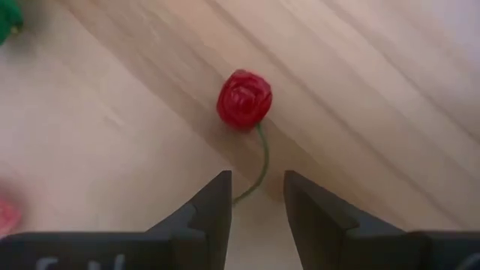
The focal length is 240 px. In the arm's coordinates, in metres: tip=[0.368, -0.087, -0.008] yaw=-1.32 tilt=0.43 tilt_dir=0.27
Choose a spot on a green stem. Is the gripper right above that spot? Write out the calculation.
Green stem: pixel (257, 184)
Where the gripper would land: (260, 176)
Offset right in the image ≈ -0.002 m
Offset up in the image ≈ -0.004 m
Image right, in the arm's axes = (cos(yaw), sin(yaw)) = (cos(-1.32), sin(-1.32)) = (0.248, -0.969)
Image up, in the arm's axes = (-sin(yaw), cos(yaw)) = (0.969, 0.248)
Move = offset right · image right + offset up · image up = -0.002 · (0.248, -0.969) + (-0.004) · (0.969, 0.248) = (-0.004, 0.001) m
Goal = tip + move = (0.368, -0.087) + (-0.004, 0.001) = (0.364, -0.086) m
Length of the move = √((-0.004)² + 0.001²) = 0.004 m
Lined up (within 0.02 m)? 0.004 < 0.02, so yes
